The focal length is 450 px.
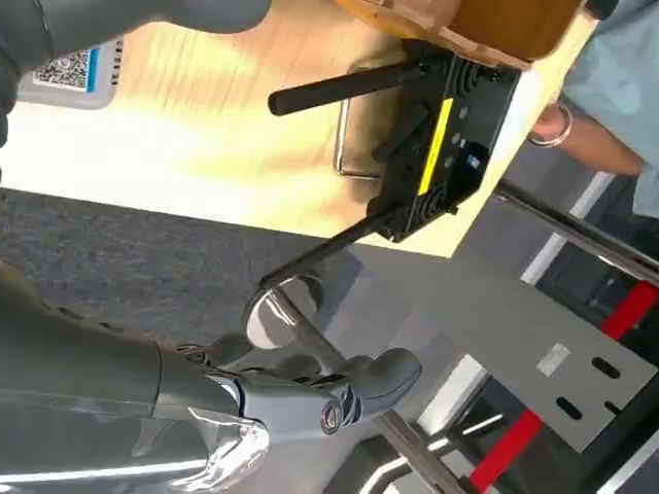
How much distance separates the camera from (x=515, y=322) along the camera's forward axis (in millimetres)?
987

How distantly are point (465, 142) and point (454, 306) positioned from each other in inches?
30.29

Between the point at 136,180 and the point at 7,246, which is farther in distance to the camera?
the point at 7,246

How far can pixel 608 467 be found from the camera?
788 mm

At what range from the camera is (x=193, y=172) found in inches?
11.35

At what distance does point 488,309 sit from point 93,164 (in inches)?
37.49

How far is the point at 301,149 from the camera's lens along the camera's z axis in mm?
341

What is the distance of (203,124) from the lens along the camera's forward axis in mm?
274

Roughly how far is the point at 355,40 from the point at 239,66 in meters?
0.096

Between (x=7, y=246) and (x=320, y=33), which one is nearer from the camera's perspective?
(x=320, y=33)

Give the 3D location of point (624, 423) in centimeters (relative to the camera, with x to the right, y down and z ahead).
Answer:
(51.1, 30.8, 80.4)

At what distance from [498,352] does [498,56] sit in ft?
2.889

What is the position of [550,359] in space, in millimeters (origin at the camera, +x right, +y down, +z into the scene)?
(441, 227, 921)

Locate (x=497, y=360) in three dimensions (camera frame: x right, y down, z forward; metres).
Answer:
(0.361, 0.246, 0.983)

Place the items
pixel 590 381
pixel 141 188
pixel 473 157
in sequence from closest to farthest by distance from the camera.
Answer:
pixel 141 188 → pixel 473 157 → pixel 590 381

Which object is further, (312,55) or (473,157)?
(473,157)

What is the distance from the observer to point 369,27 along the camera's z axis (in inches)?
12.58

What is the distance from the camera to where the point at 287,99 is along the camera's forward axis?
0.671 feet

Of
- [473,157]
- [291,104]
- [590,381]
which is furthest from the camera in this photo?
[590,381]

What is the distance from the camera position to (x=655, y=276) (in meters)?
1.114

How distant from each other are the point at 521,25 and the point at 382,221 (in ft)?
0.521

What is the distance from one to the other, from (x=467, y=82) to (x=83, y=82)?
24.1cm

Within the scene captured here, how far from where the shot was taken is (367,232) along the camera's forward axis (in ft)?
1.091
